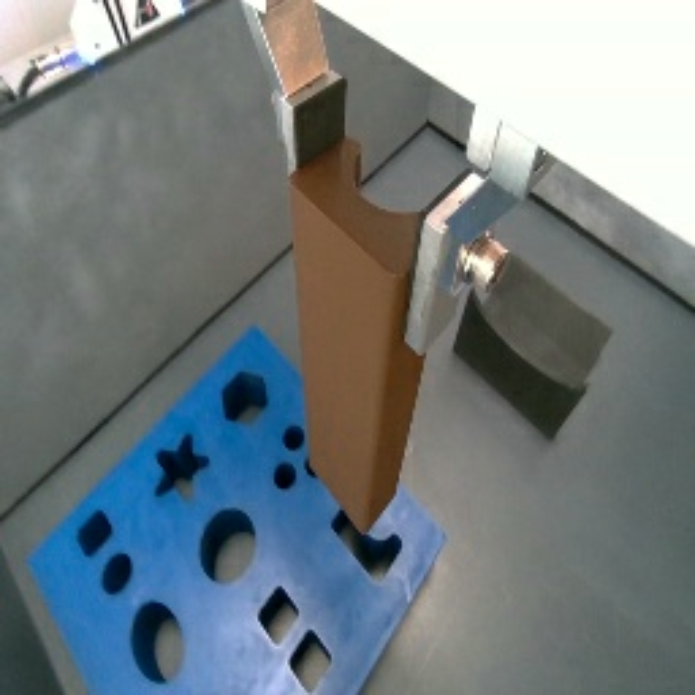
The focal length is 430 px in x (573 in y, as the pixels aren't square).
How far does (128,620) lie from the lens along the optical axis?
0.302 metres

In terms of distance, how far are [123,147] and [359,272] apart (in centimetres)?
38.5

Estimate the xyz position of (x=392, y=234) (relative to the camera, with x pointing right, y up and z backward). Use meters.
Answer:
(0.015, 0.025, -0.124)

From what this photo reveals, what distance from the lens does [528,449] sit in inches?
16.31

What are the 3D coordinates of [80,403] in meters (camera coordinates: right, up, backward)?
(-0.250, -0.038, -0.406)

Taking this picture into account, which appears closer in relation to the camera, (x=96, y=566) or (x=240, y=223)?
(x=96, y=566)

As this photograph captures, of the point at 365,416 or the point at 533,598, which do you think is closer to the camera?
the point at 365,416

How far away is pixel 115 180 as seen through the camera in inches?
16.26

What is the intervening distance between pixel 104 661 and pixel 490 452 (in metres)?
0.343

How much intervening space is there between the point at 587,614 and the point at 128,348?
0.458 metres

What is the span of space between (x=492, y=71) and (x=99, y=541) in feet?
1.300

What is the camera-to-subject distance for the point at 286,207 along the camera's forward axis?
0.512m

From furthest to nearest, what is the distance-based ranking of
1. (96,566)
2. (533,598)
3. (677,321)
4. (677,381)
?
(677,321)
(677,381)
(533,598)
(96,566)

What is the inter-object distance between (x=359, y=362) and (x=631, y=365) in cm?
43.6

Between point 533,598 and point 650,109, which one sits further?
point 533,598

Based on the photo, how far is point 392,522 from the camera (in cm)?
33.3

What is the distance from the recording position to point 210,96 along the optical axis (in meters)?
0.457

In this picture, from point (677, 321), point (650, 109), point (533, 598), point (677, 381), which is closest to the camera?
point (650, 109)

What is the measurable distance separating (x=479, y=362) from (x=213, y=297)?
0.291 meters

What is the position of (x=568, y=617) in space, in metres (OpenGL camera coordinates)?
(0.191, -0.167, -0.350)

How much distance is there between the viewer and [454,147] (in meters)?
0.612

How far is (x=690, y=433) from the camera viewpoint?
0.422m

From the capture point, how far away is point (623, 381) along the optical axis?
0.448 meters
